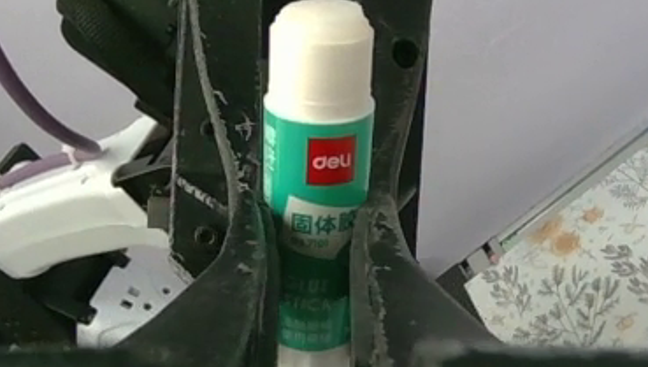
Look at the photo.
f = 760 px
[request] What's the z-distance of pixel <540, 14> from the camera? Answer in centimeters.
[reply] 76.6 centimeters
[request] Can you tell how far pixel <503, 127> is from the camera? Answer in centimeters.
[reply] 82.0 centimeters
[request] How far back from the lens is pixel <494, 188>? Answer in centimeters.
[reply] 85.5 centimeters
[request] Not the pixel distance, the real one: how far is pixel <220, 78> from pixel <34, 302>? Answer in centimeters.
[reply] 37.7 centimeters
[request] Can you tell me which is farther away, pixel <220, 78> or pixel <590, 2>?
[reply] pixel <590, 2>
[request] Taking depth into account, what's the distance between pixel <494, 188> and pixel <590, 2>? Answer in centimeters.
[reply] 22.6 centimeters
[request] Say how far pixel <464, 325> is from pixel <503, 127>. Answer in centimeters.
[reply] 75.8 centimeters
